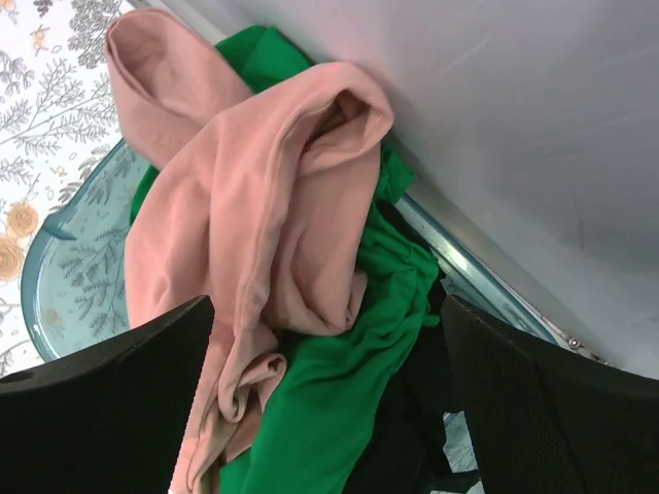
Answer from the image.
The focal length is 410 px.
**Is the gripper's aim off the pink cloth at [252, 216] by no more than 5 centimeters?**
Yes.

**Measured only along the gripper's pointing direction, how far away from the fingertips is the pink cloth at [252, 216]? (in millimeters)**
About 53 millimeters, forward only.

